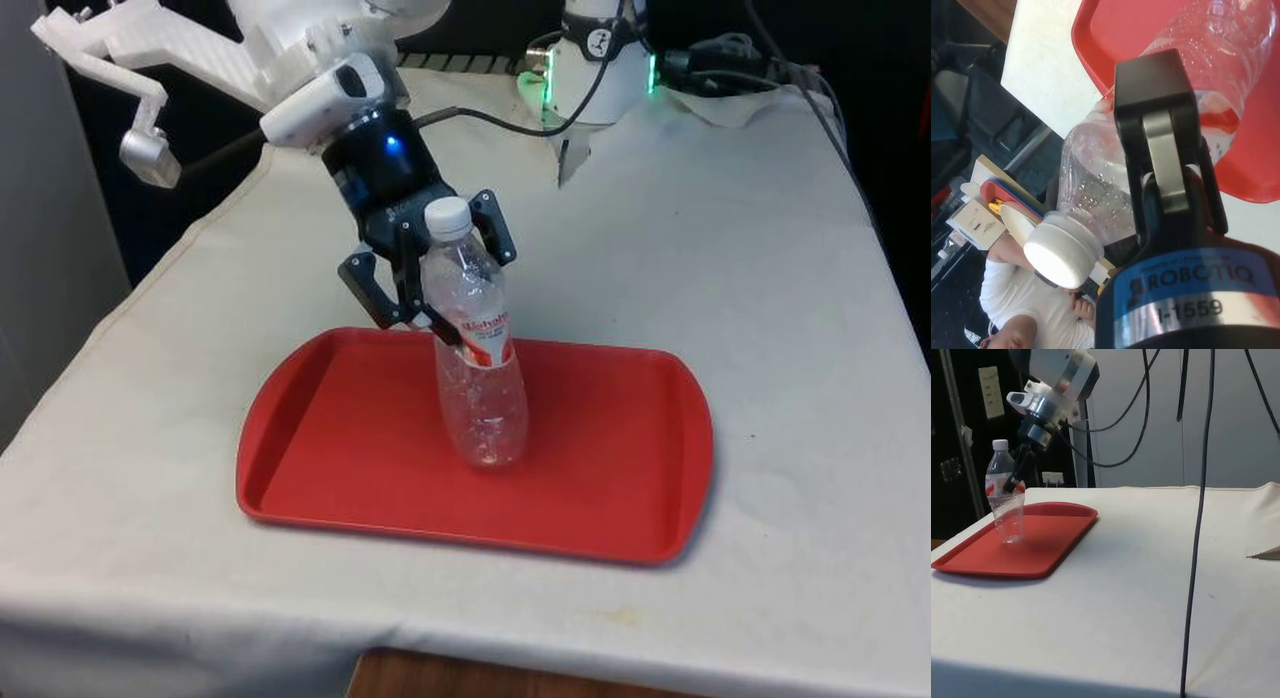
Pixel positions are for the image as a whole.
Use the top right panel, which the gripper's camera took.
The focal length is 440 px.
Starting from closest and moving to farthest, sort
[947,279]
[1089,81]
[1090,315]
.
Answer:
[1089,81] < [1090,315] < [947,279]

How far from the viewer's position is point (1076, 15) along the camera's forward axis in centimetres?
42.5

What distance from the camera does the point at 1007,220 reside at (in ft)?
4.418

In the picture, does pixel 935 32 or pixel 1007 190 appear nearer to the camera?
pixel 1007 190

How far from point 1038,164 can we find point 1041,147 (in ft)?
4.322

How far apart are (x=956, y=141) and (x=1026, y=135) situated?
3.401 ft

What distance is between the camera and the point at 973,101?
1.628 m

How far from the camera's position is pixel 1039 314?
180.2 cm

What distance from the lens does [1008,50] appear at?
56.8cm

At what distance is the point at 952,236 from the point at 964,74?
2.984 feet

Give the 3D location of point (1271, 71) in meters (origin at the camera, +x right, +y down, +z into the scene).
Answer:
(0.127, -0.079, 0.340)

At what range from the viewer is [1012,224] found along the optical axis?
134.7 cm

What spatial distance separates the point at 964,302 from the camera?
3.856 metres

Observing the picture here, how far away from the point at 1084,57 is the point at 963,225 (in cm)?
104.9

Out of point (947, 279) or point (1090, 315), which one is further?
point (947, 279)

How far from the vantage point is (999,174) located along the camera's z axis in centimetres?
124.4

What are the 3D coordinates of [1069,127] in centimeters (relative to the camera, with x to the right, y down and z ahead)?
(-5.0, -6.6, 62.0)
